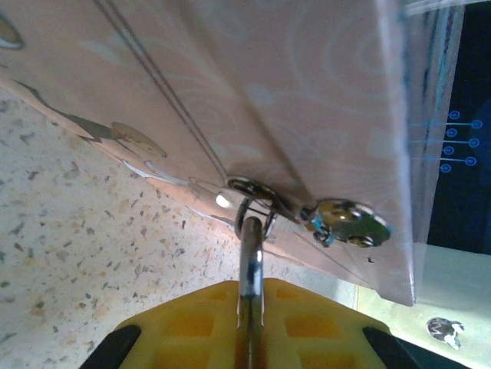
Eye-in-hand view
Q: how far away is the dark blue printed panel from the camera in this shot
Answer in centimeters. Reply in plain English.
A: The camera is separated from the dark blue printed panel by 58.0cm.
